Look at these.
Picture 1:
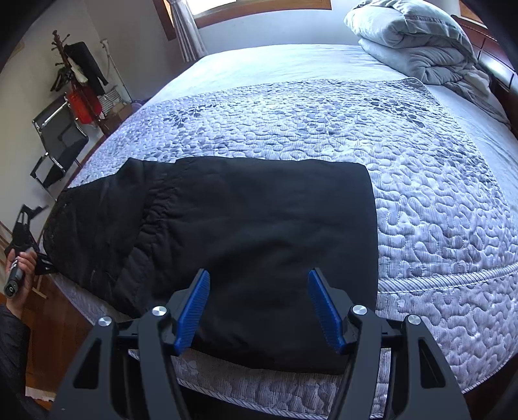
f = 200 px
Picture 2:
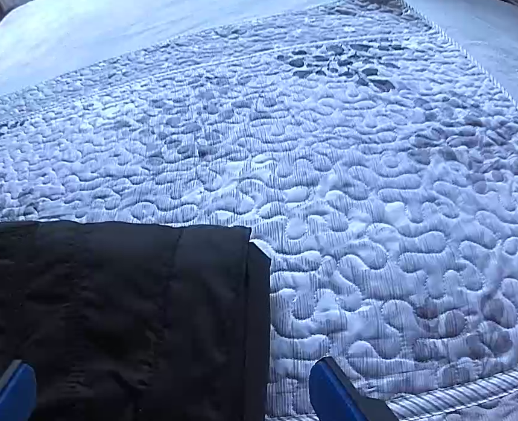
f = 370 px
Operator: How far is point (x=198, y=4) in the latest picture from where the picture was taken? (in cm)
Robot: 75.0
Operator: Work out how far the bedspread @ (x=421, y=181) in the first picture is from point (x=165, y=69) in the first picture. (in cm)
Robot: 257.1
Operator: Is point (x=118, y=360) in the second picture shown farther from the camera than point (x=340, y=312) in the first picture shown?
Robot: yes
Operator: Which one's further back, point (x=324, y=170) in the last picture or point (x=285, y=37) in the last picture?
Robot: point (x=285, y=37) in the last picture
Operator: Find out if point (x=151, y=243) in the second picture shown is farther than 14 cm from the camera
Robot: yes
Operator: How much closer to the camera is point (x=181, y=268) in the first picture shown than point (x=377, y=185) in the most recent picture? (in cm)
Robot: 13.2
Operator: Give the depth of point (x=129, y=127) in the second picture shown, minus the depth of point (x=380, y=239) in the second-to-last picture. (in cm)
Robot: 23.6
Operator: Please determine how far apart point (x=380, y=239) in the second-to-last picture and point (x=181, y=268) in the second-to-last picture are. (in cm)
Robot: 21.6
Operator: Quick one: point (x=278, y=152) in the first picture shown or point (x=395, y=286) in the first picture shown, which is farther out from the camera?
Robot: point (x=278, y=152) in the first picture shown
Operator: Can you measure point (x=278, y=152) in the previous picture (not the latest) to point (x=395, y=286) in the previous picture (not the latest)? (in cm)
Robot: 25.7
